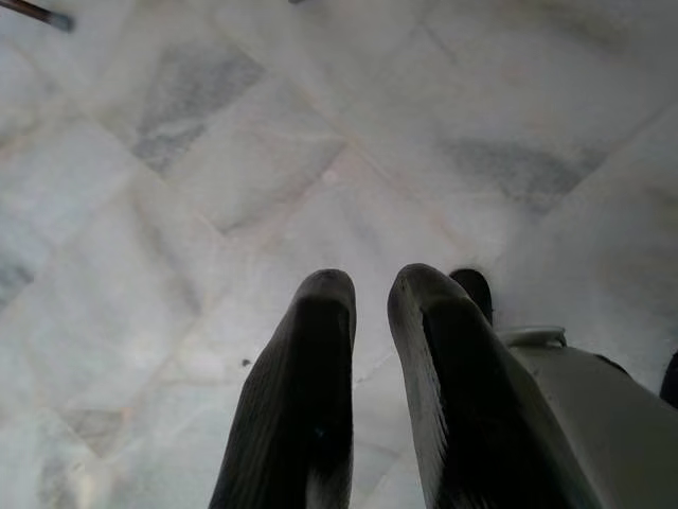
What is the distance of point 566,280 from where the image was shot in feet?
1.949

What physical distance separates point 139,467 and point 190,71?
678mm

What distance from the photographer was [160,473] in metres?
0.738

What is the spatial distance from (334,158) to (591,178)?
36.2cm

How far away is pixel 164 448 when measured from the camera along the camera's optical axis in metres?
0.735

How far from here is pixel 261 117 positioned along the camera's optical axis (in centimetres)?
67.9

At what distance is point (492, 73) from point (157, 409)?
753 millimetres

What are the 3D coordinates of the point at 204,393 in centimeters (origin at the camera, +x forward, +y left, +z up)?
(71.5, 22.9, -23.3)

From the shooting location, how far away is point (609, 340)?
22.86 inches

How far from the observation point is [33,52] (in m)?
0.807

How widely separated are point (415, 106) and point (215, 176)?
0.332 meters

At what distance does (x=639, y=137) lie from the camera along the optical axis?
1.884 ft

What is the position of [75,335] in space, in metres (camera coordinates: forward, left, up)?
(0.770, 0.480, -0.147)

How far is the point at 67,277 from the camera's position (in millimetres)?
776

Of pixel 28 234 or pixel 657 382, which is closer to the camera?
pixel 657 382

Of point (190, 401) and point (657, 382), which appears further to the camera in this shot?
point (190, 401)

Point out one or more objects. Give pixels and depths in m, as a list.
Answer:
- floor (211, 160): 0.699 m
